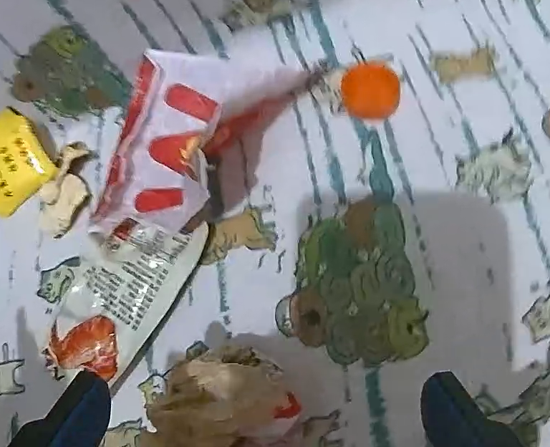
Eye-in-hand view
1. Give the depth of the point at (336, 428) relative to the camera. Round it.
From the viewpoint of this photo, the point at (336, 428) is 6 in away.
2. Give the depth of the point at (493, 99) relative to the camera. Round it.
From the viewpoint of this photo, the point at (493, 99) is 8 in away.
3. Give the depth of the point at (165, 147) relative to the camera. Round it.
From the viewpoint of this photo, the point at (165, 147) is 9 in away.
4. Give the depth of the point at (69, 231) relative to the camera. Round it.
From the viewpoint of this photo, the point at (69, 231) is 9 in away.
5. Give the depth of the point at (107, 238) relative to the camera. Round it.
From the viewpoint of this photo, the point at (107, 238) is 9 in away.
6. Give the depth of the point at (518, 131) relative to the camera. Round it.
From the viewpoint of this photo, the point at (518, 131) is 8 in away.
